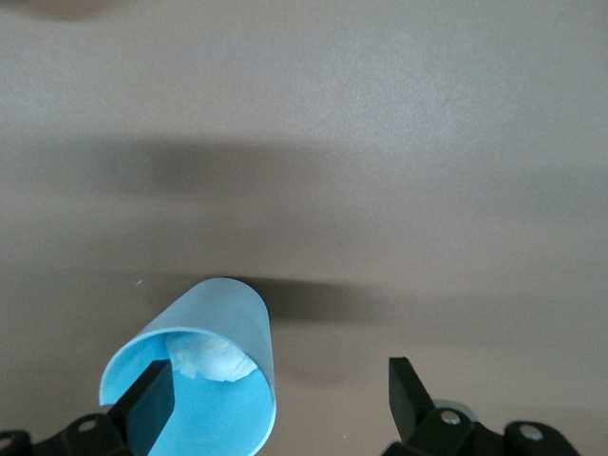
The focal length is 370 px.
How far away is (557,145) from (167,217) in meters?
0.229

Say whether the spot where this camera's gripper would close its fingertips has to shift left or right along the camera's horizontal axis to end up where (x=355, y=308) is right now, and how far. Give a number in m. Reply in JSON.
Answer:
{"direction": "right", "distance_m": 0.042}

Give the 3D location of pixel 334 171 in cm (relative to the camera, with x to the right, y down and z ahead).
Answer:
(1.6, -3.3, 21.1)

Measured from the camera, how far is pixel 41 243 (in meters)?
0.220

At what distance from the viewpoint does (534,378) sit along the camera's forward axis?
0.819ft

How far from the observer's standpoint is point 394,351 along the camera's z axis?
24.2 cm

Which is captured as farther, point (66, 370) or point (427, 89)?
point (66, 370)

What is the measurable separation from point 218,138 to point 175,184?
0.037m

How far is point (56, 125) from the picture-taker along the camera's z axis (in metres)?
0.202

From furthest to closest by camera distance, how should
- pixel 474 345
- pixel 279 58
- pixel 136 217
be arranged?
pixel 474 345, pixel 136 217, pixel 279 58

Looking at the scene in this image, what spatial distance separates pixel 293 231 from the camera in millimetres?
220

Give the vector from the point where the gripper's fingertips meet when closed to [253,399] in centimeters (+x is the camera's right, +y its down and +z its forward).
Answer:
(-1.7, 3.1, 3.1)

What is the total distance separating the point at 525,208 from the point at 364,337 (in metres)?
0.127

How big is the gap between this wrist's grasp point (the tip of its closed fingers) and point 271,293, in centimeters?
7.0

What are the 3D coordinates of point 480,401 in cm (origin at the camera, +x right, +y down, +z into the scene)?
(12.1, 12.0, 25.4)

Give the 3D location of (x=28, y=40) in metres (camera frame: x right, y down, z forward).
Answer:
(-0.145, -0.099, 0.191)

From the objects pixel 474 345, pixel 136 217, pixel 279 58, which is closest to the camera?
pixel 279 58

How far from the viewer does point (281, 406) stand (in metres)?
0.253

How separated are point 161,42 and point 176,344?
0.559 feet

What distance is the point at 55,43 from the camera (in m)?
0.191

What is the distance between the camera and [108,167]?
20.9 cm

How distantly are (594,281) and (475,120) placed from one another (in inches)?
5.19

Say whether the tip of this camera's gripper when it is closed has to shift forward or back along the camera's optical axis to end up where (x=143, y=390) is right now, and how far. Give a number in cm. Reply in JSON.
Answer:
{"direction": "back", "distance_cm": 4.0}

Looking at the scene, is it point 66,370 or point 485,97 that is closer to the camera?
point 485,97

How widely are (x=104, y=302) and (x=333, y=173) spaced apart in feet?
0.539

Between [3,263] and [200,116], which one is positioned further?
[3,263]

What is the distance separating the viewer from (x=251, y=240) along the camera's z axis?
22.1 cm
